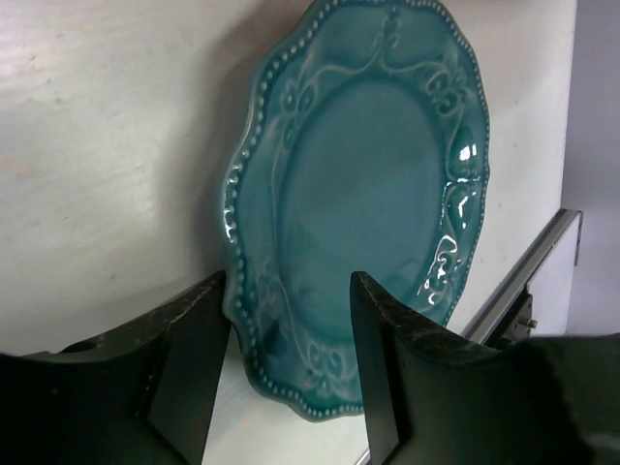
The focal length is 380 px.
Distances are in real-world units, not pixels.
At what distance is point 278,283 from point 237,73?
81 mm

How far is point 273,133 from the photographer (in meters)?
0.13

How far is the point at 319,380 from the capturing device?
6.77 inches

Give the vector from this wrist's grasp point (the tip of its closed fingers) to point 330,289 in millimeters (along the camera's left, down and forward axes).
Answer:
(-19, 9, 38)

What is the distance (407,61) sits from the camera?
0.18m

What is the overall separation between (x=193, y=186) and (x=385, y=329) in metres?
0.09

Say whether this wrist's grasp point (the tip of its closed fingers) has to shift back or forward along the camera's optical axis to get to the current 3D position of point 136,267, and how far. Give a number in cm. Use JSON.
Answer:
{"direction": "back", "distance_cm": 2.2}

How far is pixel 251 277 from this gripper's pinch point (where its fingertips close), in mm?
21

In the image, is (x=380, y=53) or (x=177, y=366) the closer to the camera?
(x=177, y=366)

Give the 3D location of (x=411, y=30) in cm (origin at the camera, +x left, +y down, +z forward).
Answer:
(-4.9, -9.2, 16.9)

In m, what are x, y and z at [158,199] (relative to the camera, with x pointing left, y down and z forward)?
(0.049, -0.012, 0.128)

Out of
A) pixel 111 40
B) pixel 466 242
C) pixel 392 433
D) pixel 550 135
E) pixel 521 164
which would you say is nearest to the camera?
pixel 392 433

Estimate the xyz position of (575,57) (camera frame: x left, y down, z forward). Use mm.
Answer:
(-306, -200, 422)

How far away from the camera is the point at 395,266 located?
0.736 ft

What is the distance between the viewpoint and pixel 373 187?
19.6 centimetres

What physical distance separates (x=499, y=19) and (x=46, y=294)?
31.8 cm

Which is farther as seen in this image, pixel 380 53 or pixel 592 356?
pixel 380 53

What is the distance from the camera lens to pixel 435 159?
0.23 m

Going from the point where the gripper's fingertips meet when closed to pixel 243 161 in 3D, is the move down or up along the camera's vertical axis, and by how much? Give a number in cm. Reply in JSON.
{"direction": "up", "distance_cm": 4.1}

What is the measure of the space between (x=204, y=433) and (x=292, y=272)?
74mm

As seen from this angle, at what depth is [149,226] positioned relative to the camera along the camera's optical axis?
0.13 meters

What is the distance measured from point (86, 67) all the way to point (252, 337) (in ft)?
0.33

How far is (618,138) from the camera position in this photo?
458mm

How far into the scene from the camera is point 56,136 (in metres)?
0.10

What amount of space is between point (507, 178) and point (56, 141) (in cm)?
34.1

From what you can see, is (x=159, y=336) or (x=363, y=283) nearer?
(x=159, y=336)

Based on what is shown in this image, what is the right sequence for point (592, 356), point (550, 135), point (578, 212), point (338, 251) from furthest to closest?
point (578, 212) → point (550, 135) → point (338, 251) → point (592, 356)
